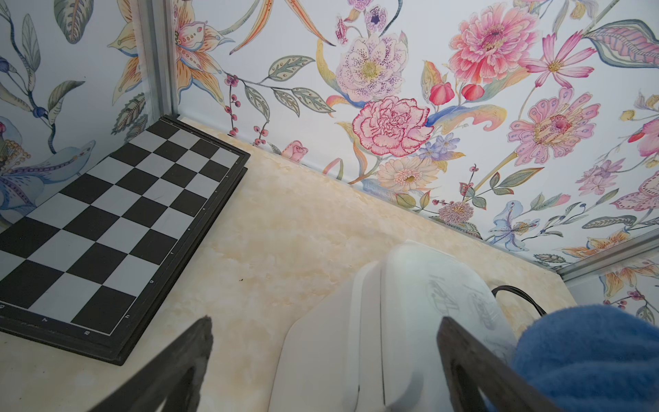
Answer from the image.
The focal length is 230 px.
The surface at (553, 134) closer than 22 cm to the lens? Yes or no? No.
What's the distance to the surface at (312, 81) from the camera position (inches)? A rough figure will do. 17
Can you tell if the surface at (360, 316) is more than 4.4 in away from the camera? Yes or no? Yes.
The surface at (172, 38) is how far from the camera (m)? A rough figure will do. 0.40
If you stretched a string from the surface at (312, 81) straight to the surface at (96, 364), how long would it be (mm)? 455
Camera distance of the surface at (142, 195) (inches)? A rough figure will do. 12
